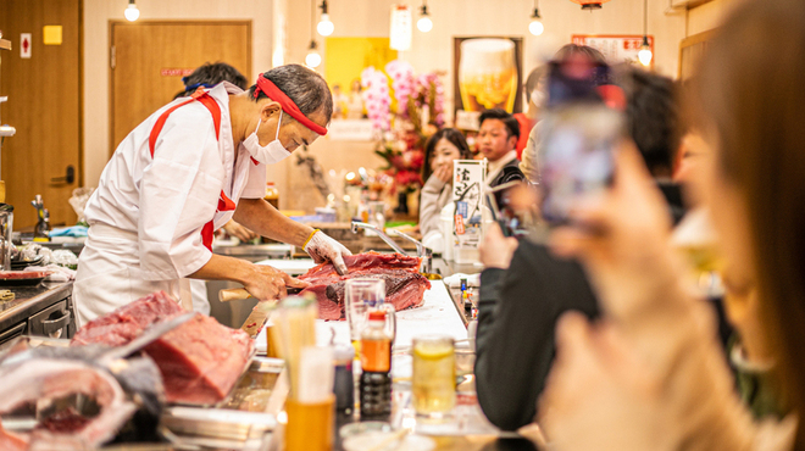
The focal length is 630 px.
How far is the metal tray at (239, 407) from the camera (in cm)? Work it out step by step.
Opposite edges: (161, 418), (276, 418)
True size ≈ 20.3 cm
Size in the image = 276 − 161 = 115 px
Distance = focal length × true size ÷ size in the image = 630 × 20.3 ÷ 115 = 111.2 cm
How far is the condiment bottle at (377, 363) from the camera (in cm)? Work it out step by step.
Opposite edges: (377, 309), (375, 417)
True size ≈ 21.2 cm
Size in the image = √((377 − 375)² + (417 − 309)²) = 108 px
Distance = focal length × true size ÷ size in the image = 630 × 21.2 ÷ 108 = 123.7 cm
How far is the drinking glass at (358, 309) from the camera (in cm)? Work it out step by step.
Opposite edges: (358, 277), (358, 340)
True size ≈ 16.0 cm
Size in the image = 340 − 277 = 63 px
Distance = focal length × true size ÷ size in the image = 630 × 16.0 ÷ 63 = 160.0 cm
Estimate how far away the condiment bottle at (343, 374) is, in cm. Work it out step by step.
Opposite edges: (343, 344), (343, 412)
True size ≈ 13.2 cm
Size in the image = 412 − 344 = 68 px
Distance = focal length × true size ÷ size in the image = 630 × 13.2 ÷ 68 = 122.3 cm
